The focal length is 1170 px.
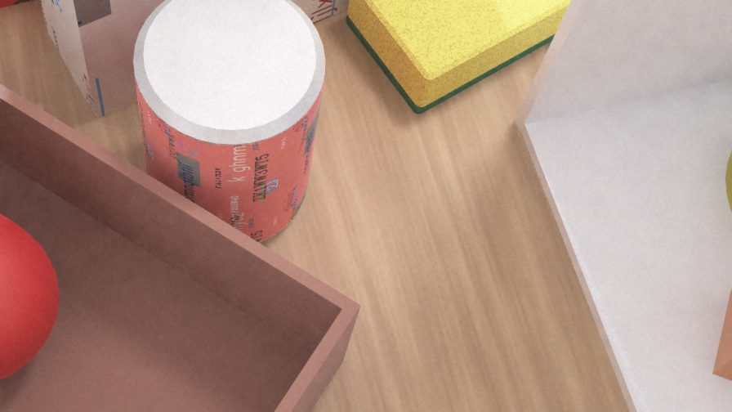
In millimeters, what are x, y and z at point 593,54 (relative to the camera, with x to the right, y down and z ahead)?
(102, -68, 524)

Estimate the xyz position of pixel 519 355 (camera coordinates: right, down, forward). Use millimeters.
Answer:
(69, 67, 531)

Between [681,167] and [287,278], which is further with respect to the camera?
[681,167]

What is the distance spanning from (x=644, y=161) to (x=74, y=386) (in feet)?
0.94

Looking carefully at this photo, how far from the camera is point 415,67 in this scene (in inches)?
21.60

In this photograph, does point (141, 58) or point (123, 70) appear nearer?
point (141, 58)

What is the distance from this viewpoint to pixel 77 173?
494 mm

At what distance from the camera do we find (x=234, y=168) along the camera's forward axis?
1.504ft

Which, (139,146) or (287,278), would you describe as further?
(139,146)

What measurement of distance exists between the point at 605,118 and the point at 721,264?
0.09m

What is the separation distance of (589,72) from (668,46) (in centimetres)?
3.8

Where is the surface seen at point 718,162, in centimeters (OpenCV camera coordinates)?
(17.3, -2.1, 57.6)

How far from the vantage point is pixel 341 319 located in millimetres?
449

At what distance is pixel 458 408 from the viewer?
1.697 ft

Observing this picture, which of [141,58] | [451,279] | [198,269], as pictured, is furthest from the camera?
[451,279]

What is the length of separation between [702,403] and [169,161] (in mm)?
257

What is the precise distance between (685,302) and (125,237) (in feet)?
0.85

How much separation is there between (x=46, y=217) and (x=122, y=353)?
0.07m

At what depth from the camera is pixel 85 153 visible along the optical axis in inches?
18.45

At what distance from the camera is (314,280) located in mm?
454

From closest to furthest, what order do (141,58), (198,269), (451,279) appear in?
(141,58), (198,269), (451,279)

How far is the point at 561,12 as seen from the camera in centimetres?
57.6

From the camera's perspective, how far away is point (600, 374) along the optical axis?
0.53m
